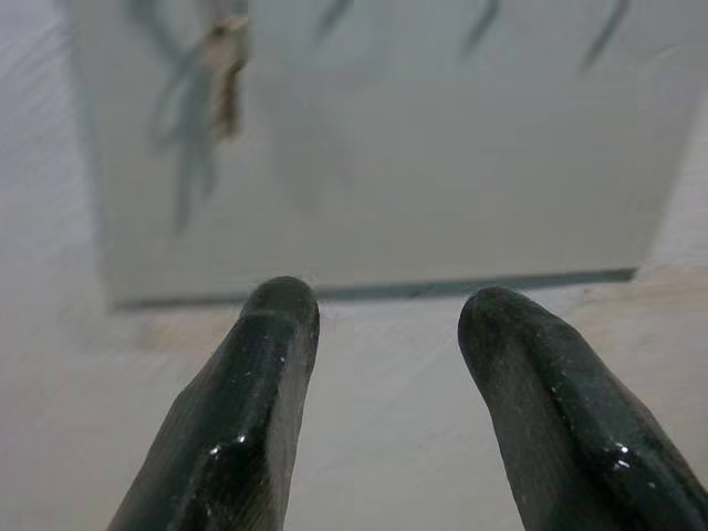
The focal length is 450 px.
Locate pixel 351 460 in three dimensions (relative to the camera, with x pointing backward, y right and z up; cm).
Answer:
(-27.7, -0.7, -12.1)

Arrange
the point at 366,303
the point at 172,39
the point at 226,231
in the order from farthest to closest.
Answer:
the point at 366,303 → the point at 226,231 → the point at 172,39

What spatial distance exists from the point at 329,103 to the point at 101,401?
0.17 m

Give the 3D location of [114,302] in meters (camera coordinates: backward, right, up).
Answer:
(-0.194, -0.108, -0.017)

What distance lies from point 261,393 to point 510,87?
18.7 cm

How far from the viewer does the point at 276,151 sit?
0.18 metres

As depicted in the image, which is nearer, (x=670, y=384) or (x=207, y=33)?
(x=207, y=33)

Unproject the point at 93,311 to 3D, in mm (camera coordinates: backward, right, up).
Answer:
(-193, -117, -21)

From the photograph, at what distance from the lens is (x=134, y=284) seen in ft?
0.63

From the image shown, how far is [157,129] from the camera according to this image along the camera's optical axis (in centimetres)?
16.8

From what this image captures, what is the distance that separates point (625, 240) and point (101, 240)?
272mm

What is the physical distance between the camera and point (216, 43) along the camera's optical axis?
0.16 m

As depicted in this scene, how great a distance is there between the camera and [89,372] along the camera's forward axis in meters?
0.21

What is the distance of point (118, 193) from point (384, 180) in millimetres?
110

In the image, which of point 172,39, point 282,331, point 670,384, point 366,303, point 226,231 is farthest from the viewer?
point 670,384

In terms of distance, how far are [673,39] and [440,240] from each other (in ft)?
0.47

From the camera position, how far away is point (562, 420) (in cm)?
6.1

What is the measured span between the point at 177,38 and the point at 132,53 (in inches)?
0.66

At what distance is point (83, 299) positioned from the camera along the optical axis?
19.0 centimetres

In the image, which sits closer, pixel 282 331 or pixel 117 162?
pixel 282 331

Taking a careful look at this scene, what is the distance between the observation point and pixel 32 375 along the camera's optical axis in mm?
199

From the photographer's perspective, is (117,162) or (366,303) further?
(366,303)

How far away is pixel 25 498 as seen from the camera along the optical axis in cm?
22.4
